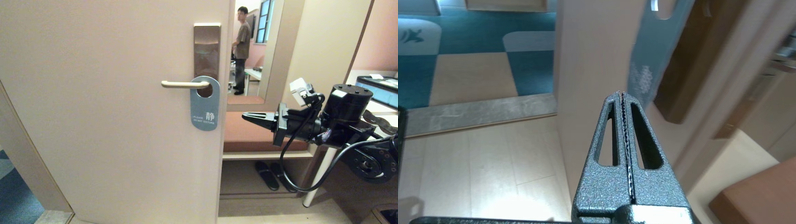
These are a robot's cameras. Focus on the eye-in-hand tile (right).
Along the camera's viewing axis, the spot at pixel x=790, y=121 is 31.5 inches out.
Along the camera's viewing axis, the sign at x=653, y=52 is 8.8 inches out.
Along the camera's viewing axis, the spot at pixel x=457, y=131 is 50.8 inches out.
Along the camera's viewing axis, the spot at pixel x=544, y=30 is 99.3 inches out.
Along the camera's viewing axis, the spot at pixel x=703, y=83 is 9.1 inches out.
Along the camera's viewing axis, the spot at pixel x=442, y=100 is 57.5 inches out.
